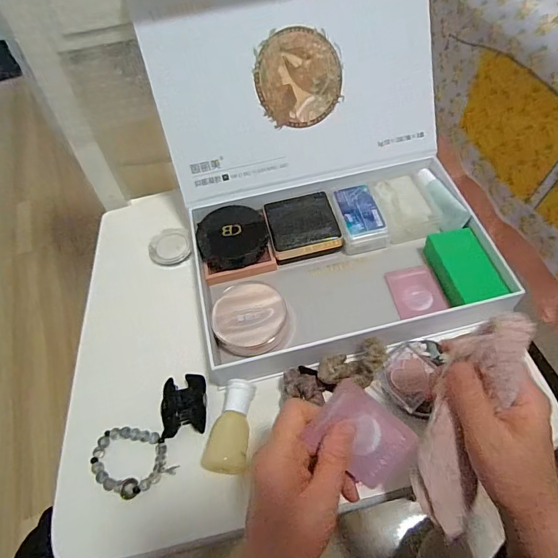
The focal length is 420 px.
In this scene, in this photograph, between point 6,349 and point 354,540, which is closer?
point 354,540

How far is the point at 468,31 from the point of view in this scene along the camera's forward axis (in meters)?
0.634

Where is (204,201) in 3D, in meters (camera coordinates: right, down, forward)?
(-0.080, -0.083, 0.460)

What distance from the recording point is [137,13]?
39.7 centimetres

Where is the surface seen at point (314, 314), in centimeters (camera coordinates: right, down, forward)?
(3.6, 3.7, 41.8)

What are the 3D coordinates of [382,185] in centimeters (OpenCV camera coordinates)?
(11.7, -10.5, 46.9)

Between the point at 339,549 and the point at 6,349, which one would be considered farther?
the point at 6,349

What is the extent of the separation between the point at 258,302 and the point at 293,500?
0.198 metres

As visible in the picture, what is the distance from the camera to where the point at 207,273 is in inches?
17.27

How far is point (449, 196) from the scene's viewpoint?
0.441 metres

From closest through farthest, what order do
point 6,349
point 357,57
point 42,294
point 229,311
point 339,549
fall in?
point 229,311 < point 357,57 < point 339,549 < point 6,349 < point 42,294

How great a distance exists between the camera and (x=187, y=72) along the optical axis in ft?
1.381

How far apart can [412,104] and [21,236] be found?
0.962m

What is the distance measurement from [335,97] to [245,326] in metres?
0.258

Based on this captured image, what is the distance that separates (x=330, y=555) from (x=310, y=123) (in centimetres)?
64.2

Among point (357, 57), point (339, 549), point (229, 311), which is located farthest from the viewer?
point (339, 549)

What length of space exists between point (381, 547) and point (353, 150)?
0.607 m

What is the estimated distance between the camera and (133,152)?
0.570 meters

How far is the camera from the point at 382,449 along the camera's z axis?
0.275 m

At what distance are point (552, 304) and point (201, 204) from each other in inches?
20.00

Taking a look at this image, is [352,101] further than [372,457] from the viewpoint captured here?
Yes

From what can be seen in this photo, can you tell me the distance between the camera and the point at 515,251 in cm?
62.7

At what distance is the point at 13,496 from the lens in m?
0.744
